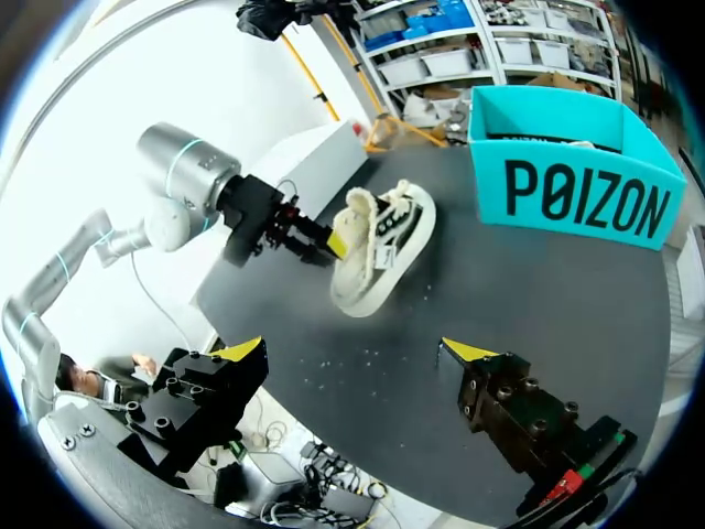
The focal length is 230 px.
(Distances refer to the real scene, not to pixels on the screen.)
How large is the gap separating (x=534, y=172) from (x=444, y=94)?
2.264 m

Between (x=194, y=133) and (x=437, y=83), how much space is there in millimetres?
2256

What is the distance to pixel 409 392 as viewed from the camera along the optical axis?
254 millimetres

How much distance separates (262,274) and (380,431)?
1.489 ft

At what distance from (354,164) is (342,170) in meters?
0.051

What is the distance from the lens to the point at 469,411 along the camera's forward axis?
67 millimetres

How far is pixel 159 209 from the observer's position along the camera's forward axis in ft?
0.818

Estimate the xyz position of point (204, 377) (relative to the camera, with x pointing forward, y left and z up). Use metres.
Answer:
(0.063, 0.053, -0.041)

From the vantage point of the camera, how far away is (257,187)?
11.05 inches

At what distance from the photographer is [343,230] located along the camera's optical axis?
0.362 meters

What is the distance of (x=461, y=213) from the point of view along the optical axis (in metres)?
0.383

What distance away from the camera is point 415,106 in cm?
207.3

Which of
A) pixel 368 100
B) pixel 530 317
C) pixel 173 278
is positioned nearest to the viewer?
pixel 530 317

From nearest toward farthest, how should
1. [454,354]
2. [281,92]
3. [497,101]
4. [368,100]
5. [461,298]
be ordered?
[454,354] < [461,298] < [497,101] < [281,92] < [368,100]

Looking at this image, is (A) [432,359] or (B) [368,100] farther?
(B) [368,100]

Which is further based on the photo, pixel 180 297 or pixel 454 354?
pixel 180 297

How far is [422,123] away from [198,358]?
8.956 feet

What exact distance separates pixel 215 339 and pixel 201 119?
5.490 feet

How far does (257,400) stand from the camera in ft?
3.905

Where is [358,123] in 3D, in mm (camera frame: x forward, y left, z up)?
(2213, -48, 1492)

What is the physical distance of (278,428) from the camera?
1015 mm

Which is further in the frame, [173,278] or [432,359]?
[173,278]

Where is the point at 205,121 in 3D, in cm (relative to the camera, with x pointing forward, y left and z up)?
(117.5, 105.0, 99.0)
